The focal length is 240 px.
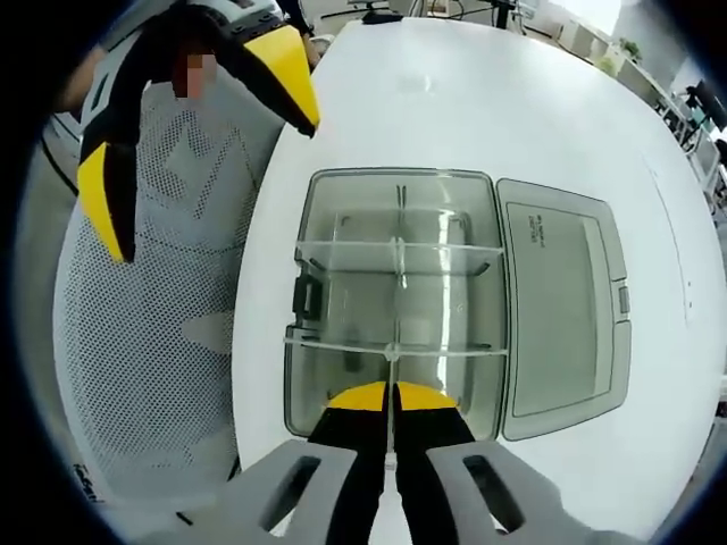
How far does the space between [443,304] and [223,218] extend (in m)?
0.220

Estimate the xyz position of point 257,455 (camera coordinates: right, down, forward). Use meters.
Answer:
(-0.107, 0.155, 0.141)

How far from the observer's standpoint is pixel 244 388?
0.517ft

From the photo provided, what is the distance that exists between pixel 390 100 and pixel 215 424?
38.5 cm

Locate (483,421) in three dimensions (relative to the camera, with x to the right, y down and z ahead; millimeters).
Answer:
(57, 83, 109)

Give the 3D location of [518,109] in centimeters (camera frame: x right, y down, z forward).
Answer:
(16.9, -20.7, 20.8)

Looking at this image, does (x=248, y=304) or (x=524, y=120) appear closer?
(x=248, y=304)

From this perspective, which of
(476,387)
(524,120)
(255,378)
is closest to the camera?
(476,387)

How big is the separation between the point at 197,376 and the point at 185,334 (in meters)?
0.040

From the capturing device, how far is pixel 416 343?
0.155 meters

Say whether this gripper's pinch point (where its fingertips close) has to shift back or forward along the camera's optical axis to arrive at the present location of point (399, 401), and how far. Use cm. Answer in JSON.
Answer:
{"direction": "back", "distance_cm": 4.0}

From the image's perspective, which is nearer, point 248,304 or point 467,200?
point 467,200

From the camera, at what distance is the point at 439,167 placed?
19.0 centimetres

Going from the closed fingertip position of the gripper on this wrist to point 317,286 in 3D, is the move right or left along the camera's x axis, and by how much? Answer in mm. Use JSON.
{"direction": "left", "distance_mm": 52}

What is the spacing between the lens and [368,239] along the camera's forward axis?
0.177m

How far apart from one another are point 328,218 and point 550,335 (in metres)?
0.175

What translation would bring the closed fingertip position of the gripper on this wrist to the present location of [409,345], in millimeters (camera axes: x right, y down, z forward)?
(7, -9, 28)

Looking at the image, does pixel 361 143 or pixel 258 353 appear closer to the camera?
pixel 258 353

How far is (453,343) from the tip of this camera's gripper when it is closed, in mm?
46

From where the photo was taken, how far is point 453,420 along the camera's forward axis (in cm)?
6.8

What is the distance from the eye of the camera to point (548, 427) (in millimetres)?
96

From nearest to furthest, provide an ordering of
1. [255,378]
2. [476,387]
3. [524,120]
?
1. [476,387]
2. [255,378]
3. [524,120]

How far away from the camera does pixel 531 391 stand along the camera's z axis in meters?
0.108

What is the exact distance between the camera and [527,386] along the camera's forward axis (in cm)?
10.9

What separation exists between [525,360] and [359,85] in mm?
337

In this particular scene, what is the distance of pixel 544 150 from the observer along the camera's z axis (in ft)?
0.620

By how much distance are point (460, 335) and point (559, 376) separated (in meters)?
0.076
